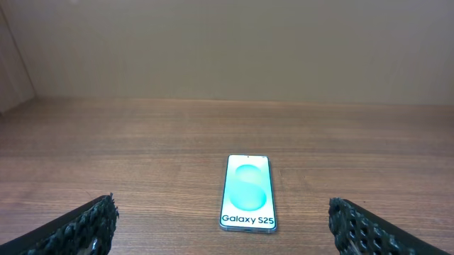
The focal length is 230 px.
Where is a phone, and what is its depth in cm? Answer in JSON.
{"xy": [248, 212], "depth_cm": 29.5}
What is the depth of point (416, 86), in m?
0.590
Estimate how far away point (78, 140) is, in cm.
44.8
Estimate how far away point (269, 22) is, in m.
0.525
